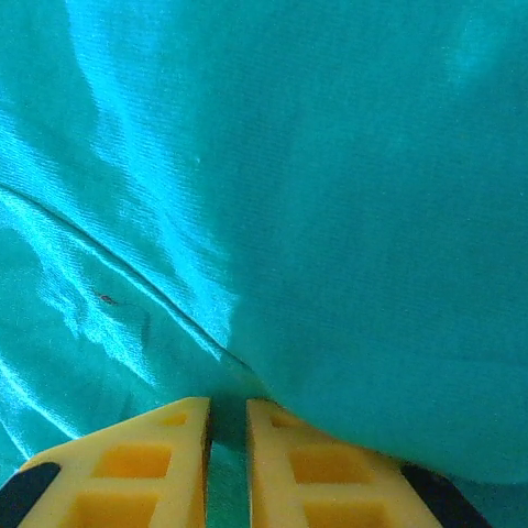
| finger alignment to the shirt at column 314, row 198 | 1 centimetre to the right; 5 centimetres up |
| camera range to the shirt at column 314, row 198 | 7 centimetres |
